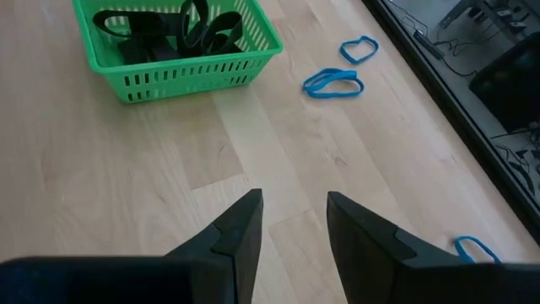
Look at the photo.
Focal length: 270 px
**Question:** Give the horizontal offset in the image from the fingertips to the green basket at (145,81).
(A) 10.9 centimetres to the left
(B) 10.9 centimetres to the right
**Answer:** A

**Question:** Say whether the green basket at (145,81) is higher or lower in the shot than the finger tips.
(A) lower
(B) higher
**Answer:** B

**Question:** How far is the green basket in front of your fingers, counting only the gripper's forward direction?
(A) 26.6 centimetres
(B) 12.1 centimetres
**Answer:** B

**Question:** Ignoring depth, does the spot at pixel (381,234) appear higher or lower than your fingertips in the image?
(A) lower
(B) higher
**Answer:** A

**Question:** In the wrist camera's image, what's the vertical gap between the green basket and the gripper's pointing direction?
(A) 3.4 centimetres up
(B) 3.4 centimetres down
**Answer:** A

